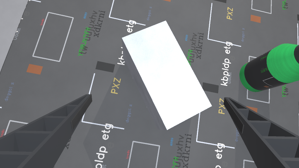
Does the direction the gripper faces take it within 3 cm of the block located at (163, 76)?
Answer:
yes
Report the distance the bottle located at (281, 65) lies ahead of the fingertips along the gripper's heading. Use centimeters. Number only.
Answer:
10.3
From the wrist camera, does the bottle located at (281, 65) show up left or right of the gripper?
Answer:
right
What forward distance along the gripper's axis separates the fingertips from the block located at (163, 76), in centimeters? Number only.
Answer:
8.7
